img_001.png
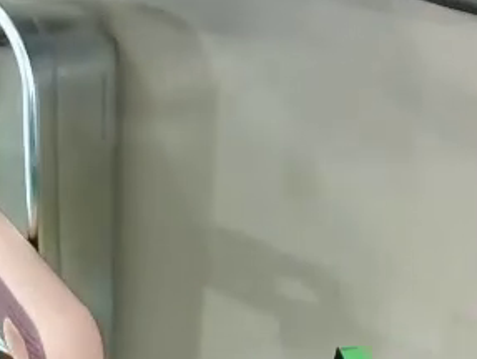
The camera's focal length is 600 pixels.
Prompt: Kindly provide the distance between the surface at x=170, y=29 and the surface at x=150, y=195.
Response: 6.0cm

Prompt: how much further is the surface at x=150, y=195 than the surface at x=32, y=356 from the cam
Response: 8.5cm

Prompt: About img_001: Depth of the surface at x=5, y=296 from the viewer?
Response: 14.1cm

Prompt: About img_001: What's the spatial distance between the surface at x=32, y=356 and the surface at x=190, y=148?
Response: 9.5cm

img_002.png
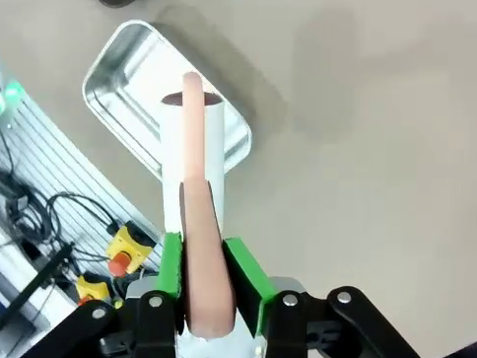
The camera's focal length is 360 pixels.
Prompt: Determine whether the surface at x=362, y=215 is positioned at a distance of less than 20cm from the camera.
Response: no

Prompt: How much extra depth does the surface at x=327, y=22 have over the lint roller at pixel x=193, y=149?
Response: 13.4cm

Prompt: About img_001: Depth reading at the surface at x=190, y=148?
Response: 20.4cm

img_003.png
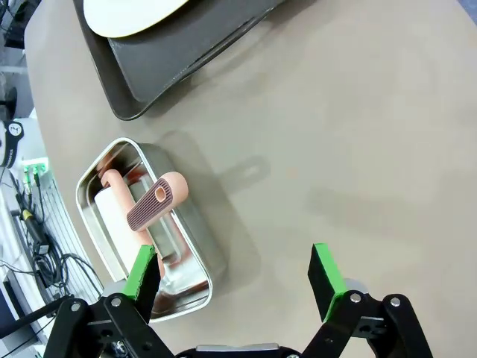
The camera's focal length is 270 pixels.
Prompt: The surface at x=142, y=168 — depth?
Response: 30.0cm

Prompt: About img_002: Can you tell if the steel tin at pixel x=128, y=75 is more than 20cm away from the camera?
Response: yes

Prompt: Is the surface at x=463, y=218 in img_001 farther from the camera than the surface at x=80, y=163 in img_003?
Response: no

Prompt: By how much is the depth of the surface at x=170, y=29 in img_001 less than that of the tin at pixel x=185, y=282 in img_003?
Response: 10.8cm

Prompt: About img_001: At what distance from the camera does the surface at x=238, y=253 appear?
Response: 20.6cm

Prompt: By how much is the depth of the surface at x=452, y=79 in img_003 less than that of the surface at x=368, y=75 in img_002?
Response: 15.9cm

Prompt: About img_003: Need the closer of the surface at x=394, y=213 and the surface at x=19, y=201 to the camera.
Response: the surface at x=394, y=213

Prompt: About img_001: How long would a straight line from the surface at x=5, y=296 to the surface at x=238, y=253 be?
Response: 8.7cm

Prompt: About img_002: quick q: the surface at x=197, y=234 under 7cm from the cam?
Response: no

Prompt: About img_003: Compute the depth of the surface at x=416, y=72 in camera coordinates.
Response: 19.1cm

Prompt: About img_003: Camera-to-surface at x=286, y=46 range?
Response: 23.2cm

